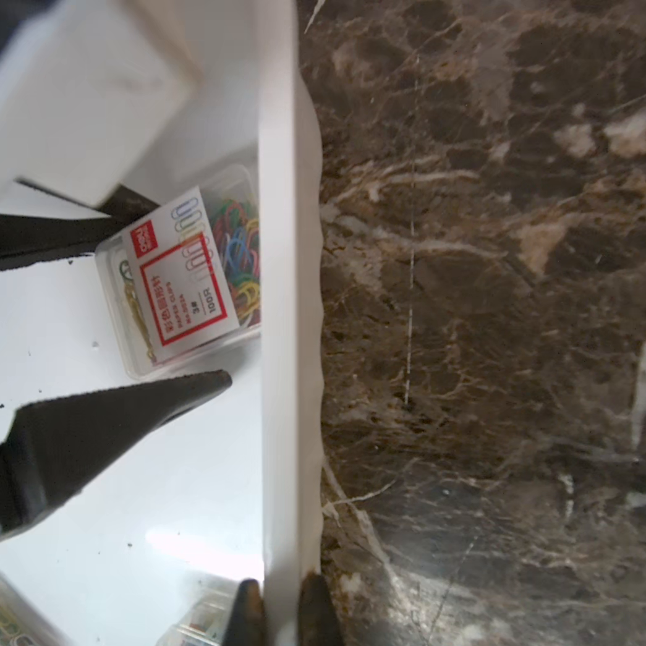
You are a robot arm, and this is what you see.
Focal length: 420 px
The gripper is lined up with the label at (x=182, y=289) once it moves 1.4 inches to the left and 1.8 inches up.
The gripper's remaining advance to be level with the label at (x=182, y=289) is 3.1 inches.
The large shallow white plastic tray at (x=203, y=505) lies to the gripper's left.
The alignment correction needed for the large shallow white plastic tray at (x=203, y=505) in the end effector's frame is 1.3 inches to the left and 1.4 inches down.
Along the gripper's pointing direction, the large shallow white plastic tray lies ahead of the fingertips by 2.7 inches.
